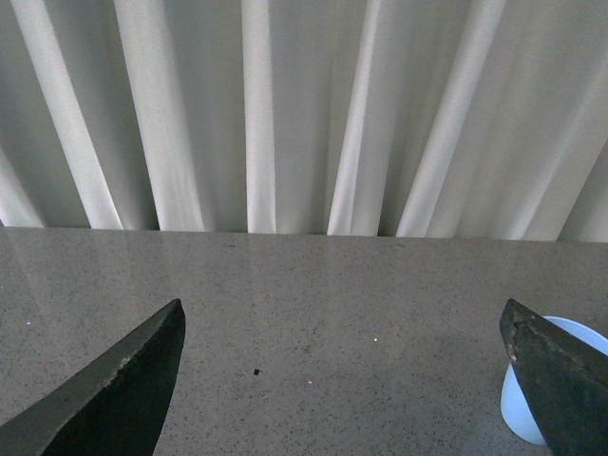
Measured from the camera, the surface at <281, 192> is 60.4 centimetres away.
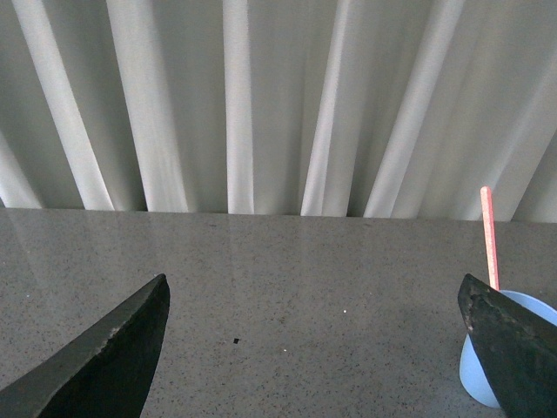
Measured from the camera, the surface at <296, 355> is 39.9 centimetres away.
